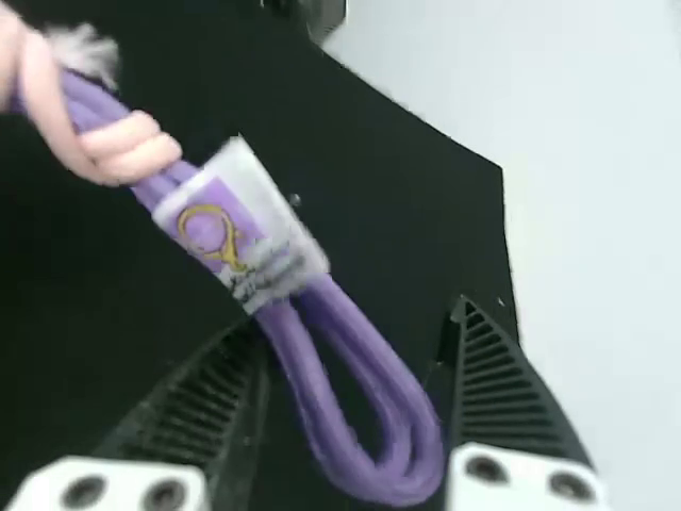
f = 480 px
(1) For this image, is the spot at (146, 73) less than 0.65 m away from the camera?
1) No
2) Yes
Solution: 2
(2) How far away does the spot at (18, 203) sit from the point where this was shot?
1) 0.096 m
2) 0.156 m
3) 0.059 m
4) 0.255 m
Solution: 4
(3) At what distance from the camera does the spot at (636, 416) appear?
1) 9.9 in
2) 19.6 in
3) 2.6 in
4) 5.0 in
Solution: 2
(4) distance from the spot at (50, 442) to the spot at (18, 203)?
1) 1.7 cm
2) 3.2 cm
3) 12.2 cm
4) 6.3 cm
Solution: 3
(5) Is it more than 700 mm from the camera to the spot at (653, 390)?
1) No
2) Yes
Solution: 1
